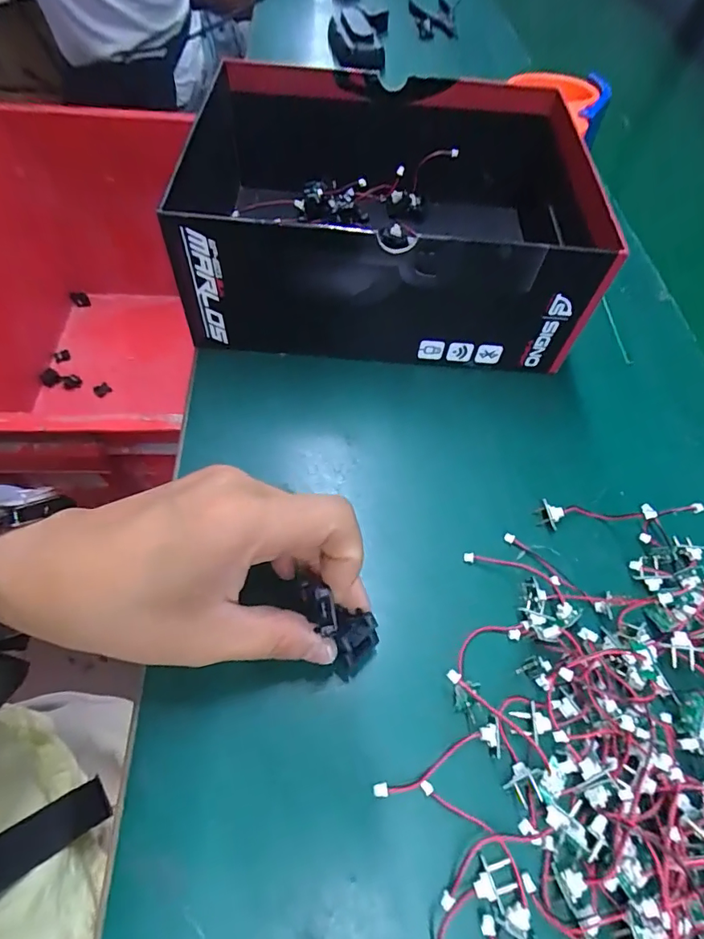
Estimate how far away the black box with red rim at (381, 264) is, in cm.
33.6
